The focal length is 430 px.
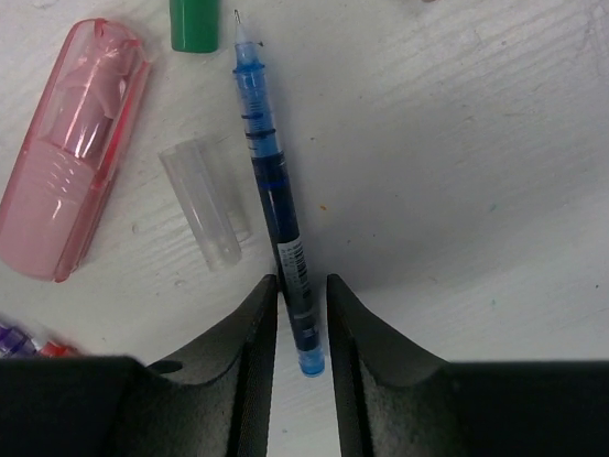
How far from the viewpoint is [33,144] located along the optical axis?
0.397 ft

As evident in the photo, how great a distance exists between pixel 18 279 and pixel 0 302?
1.5 centimetres

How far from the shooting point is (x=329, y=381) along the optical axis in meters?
0.172

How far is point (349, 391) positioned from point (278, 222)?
5.8 centimetres

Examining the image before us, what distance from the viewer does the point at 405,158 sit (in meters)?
0.130

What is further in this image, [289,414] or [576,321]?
[289,414]

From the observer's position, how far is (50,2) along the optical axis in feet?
0.374

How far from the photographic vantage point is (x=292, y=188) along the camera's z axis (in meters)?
0.136

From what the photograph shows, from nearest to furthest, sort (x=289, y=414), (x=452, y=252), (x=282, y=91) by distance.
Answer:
(x=282, y=91)
(x=452, y=252)
(x=289, y=414)

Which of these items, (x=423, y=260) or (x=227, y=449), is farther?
(x=423, y=260)

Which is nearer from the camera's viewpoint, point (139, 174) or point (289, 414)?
point (139, 174)

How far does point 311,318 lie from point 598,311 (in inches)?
4.02

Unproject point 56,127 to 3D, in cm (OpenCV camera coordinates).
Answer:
(-6.8, -2.8, 11.8)

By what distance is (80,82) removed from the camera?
0.371 ft

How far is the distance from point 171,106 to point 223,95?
16mm

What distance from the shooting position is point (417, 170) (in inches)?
5.16

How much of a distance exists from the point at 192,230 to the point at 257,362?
6.1 cm

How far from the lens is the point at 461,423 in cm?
3.5

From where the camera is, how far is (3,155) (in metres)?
0.134

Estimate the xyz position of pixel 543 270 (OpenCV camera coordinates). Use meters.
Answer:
(0.081, 0.014, 0.145)

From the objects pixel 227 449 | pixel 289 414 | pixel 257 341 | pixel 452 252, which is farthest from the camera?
pixel 289 414

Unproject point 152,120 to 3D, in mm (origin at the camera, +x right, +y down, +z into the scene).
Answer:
(-45, -32, 128)

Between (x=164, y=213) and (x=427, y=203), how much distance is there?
8.4 centimetres
